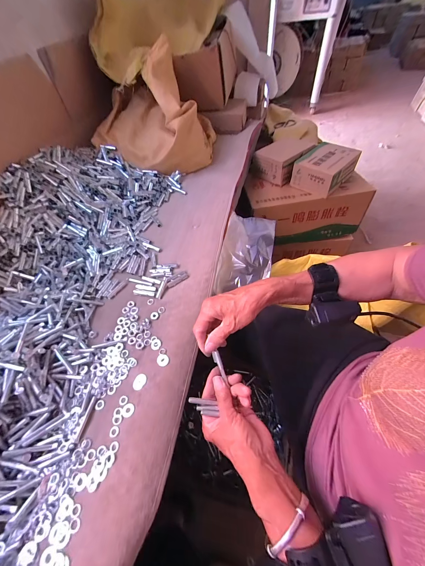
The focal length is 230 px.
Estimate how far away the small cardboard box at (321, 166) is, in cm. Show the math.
Opposite edges: (334, 143), (313, 195)
Real size ≈ 17.9 cm
Size in pixels = sqrt((334 - 313)^2 + (195 - 143)^2) = 56 px
Depth = focal length * real size / size in pixels = 230 * 17.9 / 56 = 73.5 cm
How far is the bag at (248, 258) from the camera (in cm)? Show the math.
Opposite edges: (234, 213), (219, 293)
Real size ≈ 20.0 cm
Size in pixels = sqrt((234 - 219)^2 + (293 - 213)^2) = 81 px
Depth = focal length * real size / size in pixels = 230 * 20.0 / 81 = 56.8 cm
